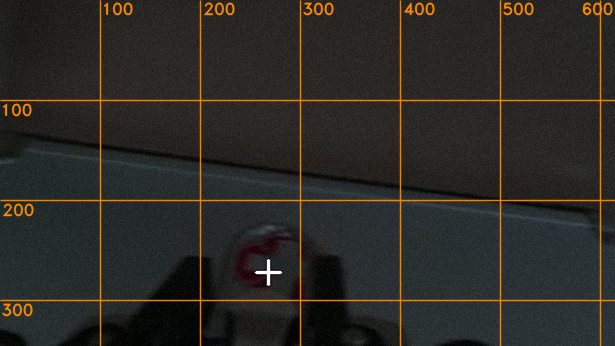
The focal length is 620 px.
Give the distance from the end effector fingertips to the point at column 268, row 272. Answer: 1.6 cm
